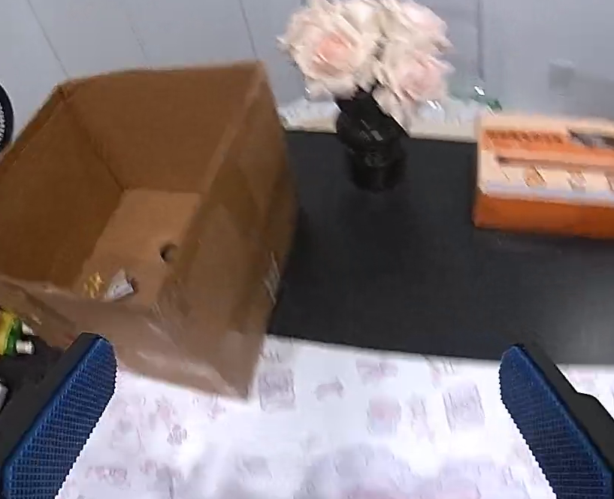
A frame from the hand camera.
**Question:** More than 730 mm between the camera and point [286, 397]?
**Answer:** Nope

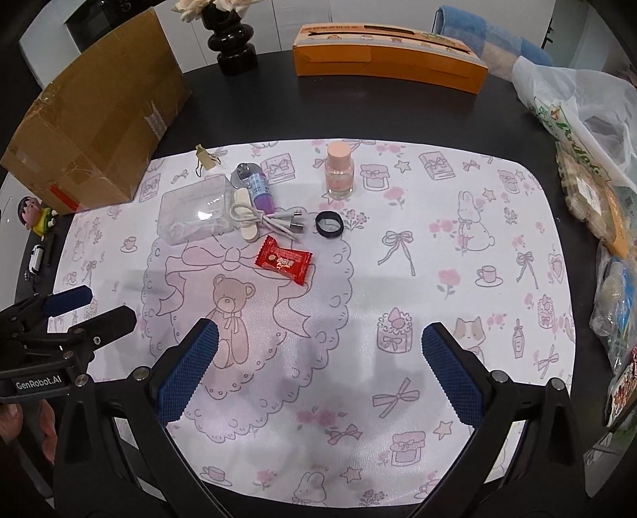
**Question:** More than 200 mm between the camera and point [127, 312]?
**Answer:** Nope

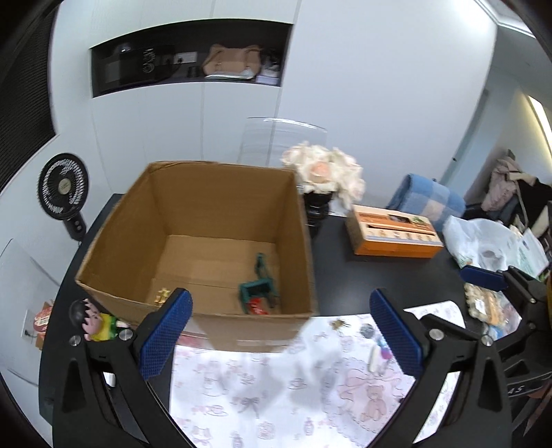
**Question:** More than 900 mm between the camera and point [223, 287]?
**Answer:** Nope

